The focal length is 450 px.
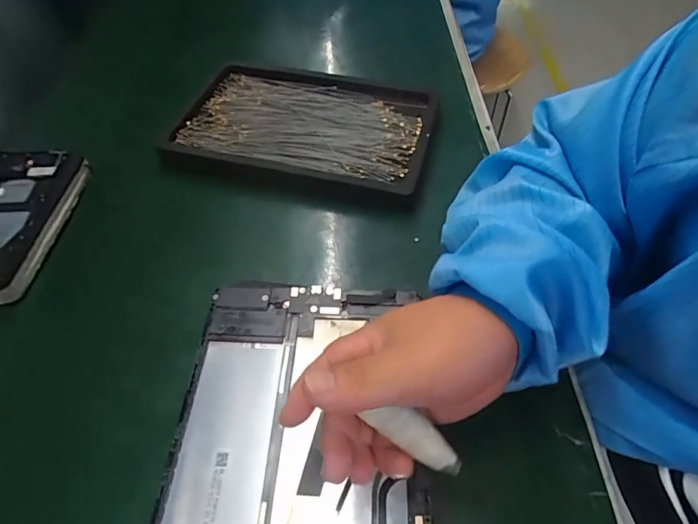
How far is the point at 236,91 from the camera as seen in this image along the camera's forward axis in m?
0.469

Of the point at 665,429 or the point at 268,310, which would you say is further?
the point at 268,310

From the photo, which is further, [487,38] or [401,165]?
[487,38]

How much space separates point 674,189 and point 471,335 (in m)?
0.115

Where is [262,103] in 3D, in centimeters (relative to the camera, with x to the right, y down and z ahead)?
(-8.7, -16.0, 45.3)

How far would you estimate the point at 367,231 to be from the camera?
37.5cm

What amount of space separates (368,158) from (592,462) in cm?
28.5

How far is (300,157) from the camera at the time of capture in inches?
16.19

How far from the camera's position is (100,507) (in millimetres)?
451

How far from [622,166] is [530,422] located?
16.3 centimetres

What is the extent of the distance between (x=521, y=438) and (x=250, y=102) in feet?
1.260

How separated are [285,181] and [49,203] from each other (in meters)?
0.205

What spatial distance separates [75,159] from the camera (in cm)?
42.2

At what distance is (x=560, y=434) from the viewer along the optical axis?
28.0 cm

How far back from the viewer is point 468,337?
8.13 inches

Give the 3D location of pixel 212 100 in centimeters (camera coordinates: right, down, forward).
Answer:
(-14.0, -16.5, 46.2)

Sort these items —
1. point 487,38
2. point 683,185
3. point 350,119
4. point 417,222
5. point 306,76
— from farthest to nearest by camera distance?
point 487,38
point 306,76
point 350,119
point 417,222
point 683,185

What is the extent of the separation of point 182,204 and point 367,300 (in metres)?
0.223

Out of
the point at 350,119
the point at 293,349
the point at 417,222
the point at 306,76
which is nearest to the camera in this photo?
the point at 293,349

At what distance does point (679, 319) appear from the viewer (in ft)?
0.702

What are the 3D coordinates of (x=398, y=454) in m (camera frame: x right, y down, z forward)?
(0.025, 0.097, 0.227)

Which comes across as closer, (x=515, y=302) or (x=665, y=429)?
(x=515, y=302)

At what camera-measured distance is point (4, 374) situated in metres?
0.420
